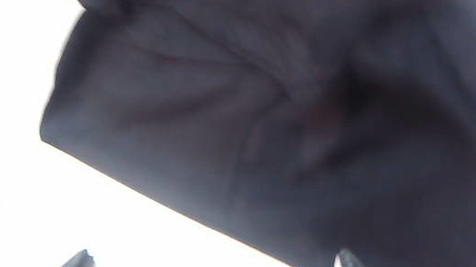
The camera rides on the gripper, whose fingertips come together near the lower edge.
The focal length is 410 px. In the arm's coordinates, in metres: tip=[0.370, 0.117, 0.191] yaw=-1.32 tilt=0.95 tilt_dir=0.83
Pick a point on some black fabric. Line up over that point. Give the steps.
Black fabric: pixel (281, 68)
Where the gripper would land: (423, 225)
Gap right in the image ≈ -0.082 m
Gap up in the image ≈ 0.095 m
Image right, in the arm's axes = (cos(yaw), sin(yaw)) = (cos(-1.32), sin(-1.32)) = (0.248, -0.969)
Image up, in the arm's axes = (-sin(yaw), cos(yaw)) = (0.969, 0.248)
Move = gap right × image right + gap up × image up = -0.082 × (0.248, -0.969) + 0.095 × (0.969, 0.248) = (0.072, 0.103) m
Target = tip + move = (0.370, 0.117) + (0.072, 0.103) = (0.442, 0.220) m
Distance to move = √(0.072² + 0.103²) = 0.126 m
Lined up before moving (within 0.02 m)? 0.126 ≥ 0.02, so no
